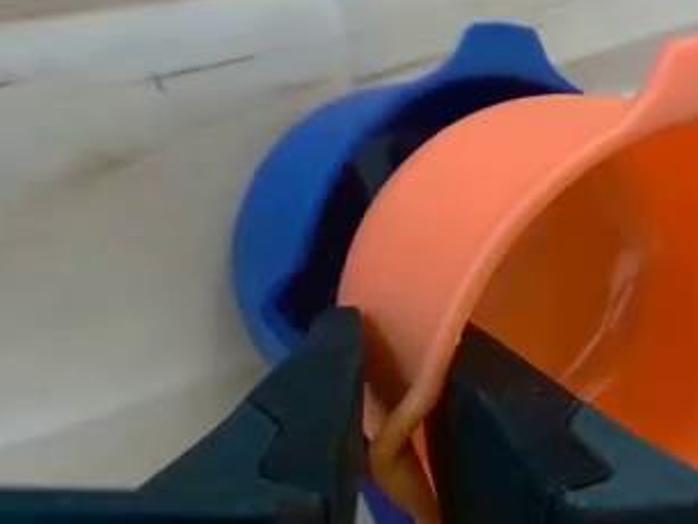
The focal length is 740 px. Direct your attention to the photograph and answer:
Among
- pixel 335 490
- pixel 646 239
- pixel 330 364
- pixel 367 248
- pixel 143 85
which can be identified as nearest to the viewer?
pixel 335 490

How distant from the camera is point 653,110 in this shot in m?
0.087

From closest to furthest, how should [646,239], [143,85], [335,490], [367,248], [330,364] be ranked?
[335,490], [330,364], [367,248], [646,239], [143,85]

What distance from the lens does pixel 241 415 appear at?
0.073 meters

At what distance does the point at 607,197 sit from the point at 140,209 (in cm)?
9.9

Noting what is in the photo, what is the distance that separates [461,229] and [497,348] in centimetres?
1.5

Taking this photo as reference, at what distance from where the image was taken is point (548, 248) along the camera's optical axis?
13.5 centimetres

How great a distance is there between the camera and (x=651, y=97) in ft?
0.286

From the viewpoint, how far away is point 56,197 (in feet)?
0.520

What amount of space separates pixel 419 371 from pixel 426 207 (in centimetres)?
2.7

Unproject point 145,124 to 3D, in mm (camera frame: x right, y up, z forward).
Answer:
(-46, 31, 164)

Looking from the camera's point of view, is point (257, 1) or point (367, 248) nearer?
point (367, 248)

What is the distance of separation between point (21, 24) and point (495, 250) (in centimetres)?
11.7

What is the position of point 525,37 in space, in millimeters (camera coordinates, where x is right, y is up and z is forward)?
(33, 43, 139)

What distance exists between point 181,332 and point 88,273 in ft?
0.086

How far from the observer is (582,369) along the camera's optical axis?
14.6cm

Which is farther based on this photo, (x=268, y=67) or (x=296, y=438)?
(x=268, y=67)

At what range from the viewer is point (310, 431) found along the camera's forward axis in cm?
7.0

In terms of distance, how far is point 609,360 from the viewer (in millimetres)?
145

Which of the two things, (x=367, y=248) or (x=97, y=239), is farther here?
(x=97, y=239)

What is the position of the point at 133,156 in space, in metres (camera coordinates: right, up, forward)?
(-0.048, 0.024, 0.164)

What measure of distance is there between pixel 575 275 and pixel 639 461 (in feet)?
0.251

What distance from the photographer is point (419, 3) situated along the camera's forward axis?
0.189 m
